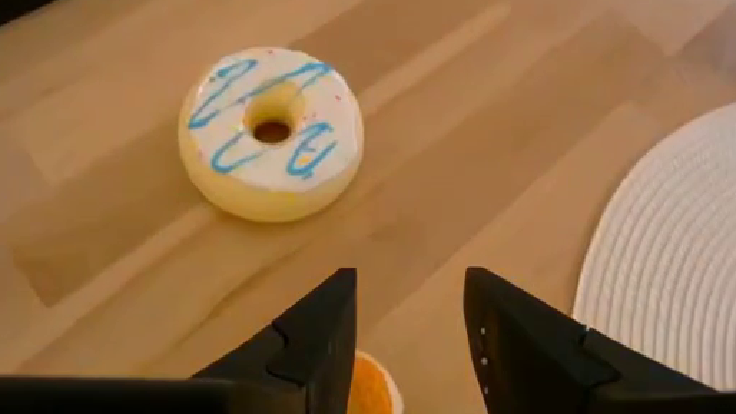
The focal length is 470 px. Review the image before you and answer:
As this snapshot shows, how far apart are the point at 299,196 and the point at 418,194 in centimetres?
6.4

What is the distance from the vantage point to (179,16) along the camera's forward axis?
0.248m

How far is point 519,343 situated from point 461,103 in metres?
0.198

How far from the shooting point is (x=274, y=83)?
0.691 feet

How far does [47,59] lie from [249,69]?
0.353 ft

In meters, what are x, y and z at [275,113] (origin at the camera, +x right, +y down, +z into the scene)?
(-0.043, -0.043, 0.212)

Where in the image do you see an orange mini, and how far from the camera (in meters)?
[373,408], 0.174 meters

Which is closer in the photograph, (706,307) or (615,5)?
(706,307)

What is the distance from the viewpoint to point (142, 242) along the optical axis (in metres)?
0.200

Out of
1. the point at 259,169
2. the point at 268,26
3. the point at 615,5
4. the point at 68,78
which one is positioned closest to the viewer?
the point at 259,169

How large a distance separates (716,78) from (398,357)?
0.887 ft

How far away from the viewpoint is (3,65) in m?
0.221

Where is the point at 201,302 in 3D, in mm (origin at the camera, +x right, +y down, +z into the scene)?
(-71, 41, 194)

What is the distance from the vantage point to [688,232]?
245 mm

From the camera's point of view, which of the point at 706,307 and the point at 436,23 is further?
the point at 436,23

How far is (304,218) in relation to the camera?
21.6 cm

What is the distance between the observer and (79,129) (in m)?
0.215

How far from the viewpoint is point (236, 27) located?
0.826 ft
